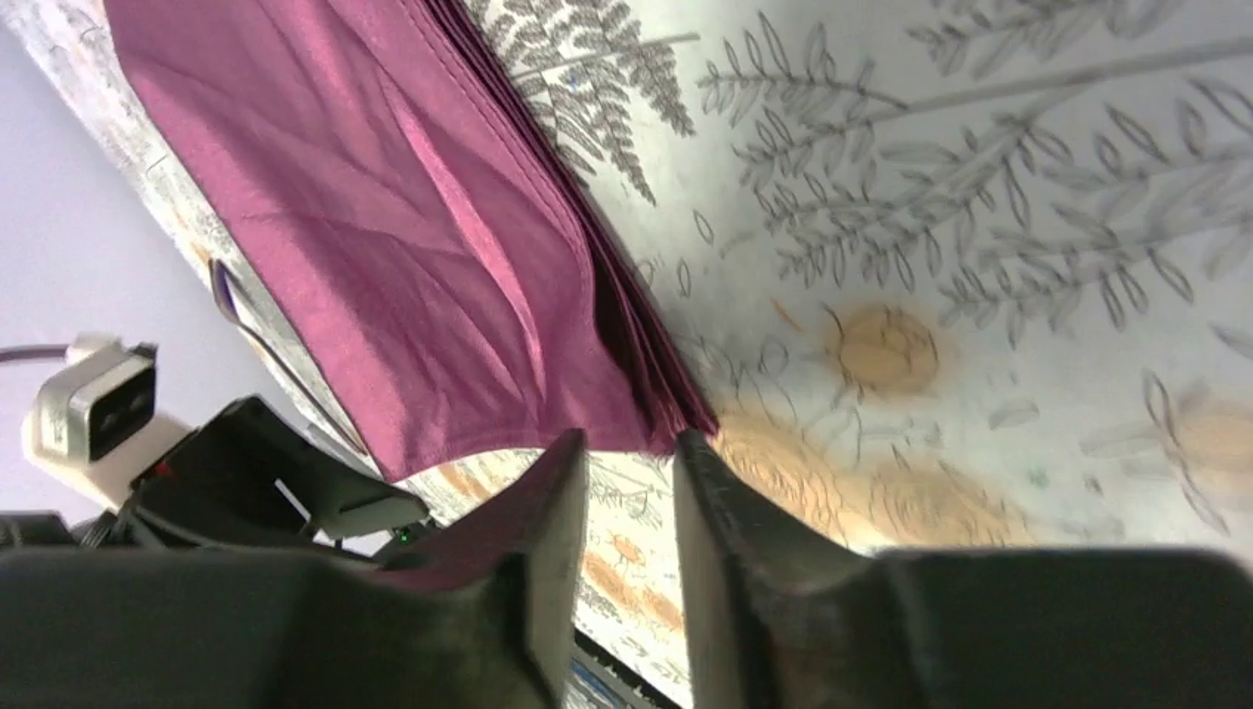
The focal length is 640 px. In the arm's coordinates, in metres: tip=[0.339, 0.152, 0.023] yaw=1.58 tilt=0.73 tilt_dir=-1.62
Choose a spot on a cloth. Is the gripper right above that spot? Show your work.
Cloth: pixel (342, 117)
Where the gripper would land: (673, 399)
Error right in the image ≈ -0.125 m
Error up in the image ≈ 0.033 m
Image right, in the arm's axes = (cos(yaw), sin(yaw)) = (cos(1.58), sin(1.58)) = (-0.009, 1.000)
Image up, in the arm's axes = (-sin(yaw), cos(yaw)) = (-1.000, -0.009)
Move = error right × image right + error up × image up = -0.125 × (-0.009, 1.000) + 0.033 × (-1.000, -0.009) = (-0.032, -0.125) m
Target = tip + move = (0.339, 0.152) + (-0.032, -0.125) = (0.307, 0.027) m
Distance to move = √((-0.032)² + (-0.125)²) = 0.129 m
Lined up (within 0.02 m)? 0.129 ≥ 0.02, so no
